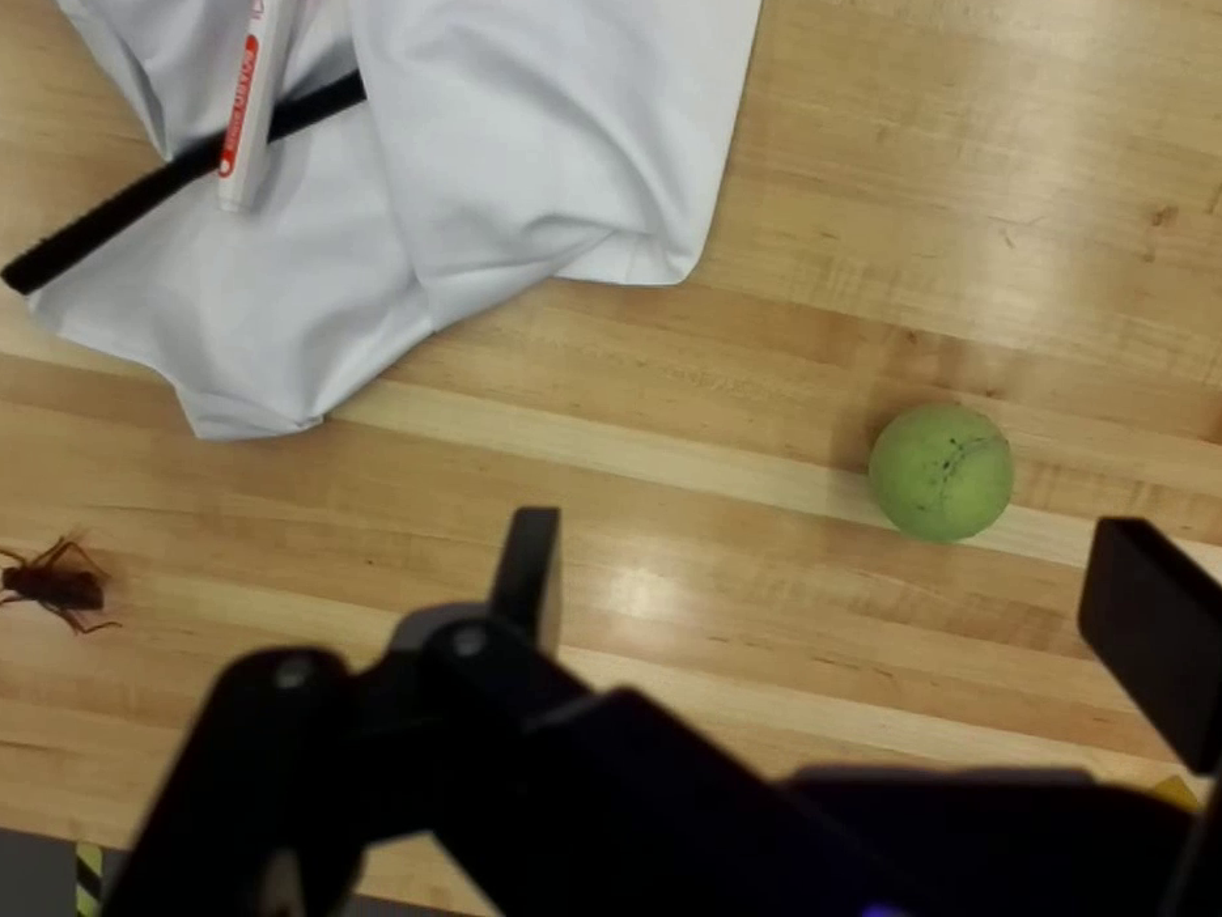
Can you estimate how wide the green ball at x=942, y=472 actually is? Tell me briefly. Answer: The green ball at x=942, y=472 has a width of 2.5 inches.
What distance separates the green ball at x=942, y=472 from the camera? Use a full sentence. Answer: The green ball at x=942, y=472 lies at roughly 16.8 inches from the camera.
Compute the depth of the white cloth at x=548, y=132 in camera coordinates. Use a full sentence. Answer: The distance between the lens and the white cloth at x=548, y=132 is 16.1 inches.
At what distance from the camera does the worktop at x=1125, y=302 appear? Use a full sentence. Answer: The photo places the worktop at x=1125, y=302 at a depth of 18.0 inches.
